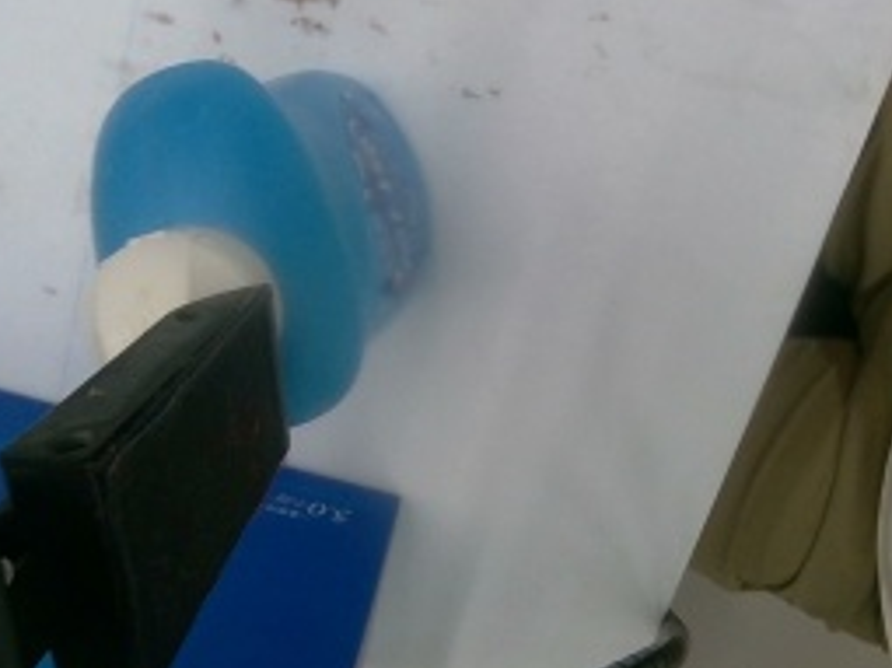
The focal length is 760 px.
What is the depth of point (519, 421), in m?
0.345
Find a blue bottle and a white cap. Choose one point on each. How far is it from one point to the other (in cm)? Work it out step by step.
Blue bottle: pixel (257, 176), depth ≈ 15.7 cm
White cap: pixel (180, 264), depth ≈ 13.1 cm
Offset across the image ≈ 1.9 cm
Depth offset = 15.7 - 13.1 = 2.6 cm
Straight-line distance = √(offset across the image² + depth offset²) = √(1.9² + 2.6²) = 3.2 cm
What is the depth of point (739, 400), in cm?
34.5
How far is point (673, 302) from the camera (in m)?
0.335
